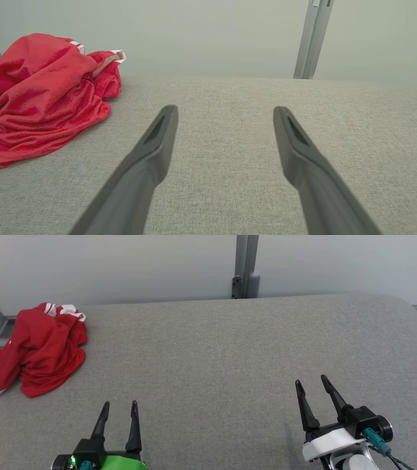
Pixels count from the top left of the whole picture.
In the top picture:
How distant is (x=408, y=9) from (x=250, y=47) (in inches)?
18.98

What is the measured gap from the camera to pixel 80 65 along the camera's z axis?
30.2cm

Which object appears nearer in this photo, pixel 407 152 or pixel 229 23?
pixel 407 152

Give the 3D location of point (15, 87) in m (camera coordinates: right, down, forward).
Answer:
(-0.225, -0.035, 0.272)

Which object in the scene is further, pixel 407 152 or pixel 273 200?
pixel 407 152

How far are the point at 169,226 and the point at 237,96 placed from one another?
23.5 centimetres

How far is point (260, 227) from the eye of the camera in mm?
209

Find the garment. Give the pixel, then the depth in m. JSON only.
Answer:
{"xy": [27, 99], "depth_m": 0.276}

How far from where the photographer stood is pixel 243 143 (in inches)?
11.39

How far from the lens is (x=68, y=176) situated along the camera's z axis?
25.1 cm

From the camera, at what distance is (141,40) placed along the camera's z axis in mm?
720

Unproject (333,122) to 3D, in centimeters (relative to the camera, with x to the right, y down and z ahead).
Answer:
(17.6, 0.7, 32.6)

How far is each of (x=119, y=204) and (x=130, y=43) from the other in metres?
0.74

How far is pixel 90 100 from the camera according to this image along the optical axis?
0.32 meters

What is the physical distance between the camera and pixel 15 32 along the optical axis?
0.71m

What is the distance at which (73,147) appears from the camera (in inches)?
11.31

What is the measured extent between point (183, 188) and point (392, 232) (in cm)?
19.2

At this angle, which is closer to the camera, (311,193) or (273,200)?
(311,193)
